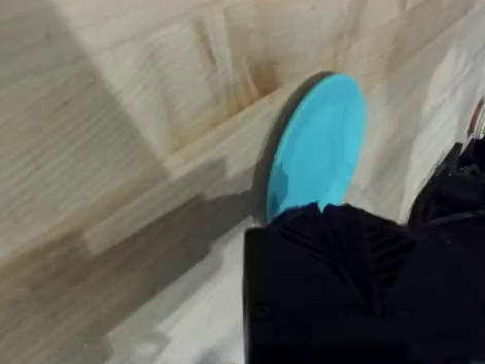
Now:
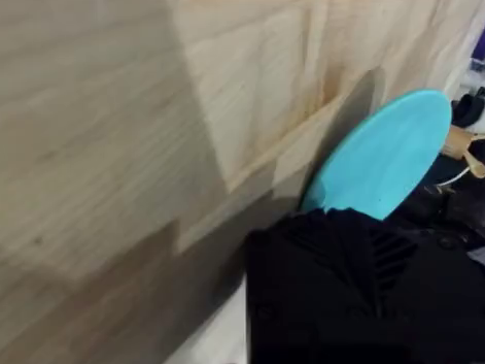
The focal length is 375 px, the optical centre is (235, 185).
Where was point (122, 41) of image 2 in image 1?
[9, 67]
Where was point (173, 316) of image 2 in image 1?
[137, 280]
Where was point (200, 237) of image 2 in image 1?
[143, 212]
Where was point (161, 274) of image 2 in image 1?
[108, 240]
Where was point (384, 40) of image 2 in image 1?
[329, 32]
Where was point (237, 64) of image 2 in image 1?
[130, 71]
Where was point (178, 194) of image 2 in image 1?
[103, 174]
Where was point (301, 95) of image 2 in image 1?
[223, 90]
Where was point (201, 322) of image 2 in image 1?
[176, 292]
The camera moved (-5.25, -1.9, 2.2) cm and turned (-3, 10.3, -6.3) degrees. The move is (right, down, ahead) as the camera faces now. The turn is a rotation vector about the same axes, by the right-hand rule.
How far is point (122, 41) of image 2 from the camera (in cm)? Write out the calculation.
Same point in image 1: (9, 67)
Lens distortion: small
Without the rotation = (9, 67) rotated by (3, -10.3, 6.3) degrees = (-83, -6)
Parallax in x = -83 - 122 = -205 px
Pixels from centre = -83 - 235 = -318 px
Depth = (focal length · move right - pixels from centre · move ahead) / parallax = (375 · (-5.25) - (-318) · 2.2) / (-205) = (-1968.75 - (-699.6)) / (-205) = -1269.15 / (-205) = 6.2 cm
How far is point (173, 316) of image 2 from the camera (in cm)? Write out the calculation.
Same point in image 1: (137, 280)
Lens distortion: small
Without the rotation = (137, 280) rotated by (3, -10.3, 6.3) degrees = (53, 249)
Parallax in x = 53 - 173 = -120 px
Pixels from centre = 53 - 235 = -182 px
Depth = (focal length · move right - pixels from centre · move ahead) / parallax = (375 · (-5.25) - (-182) · 2.2) / (-120) = (-1968.75 - (-400.4)) / (-120) = -1568.35 / (-120) = 13.1 cm
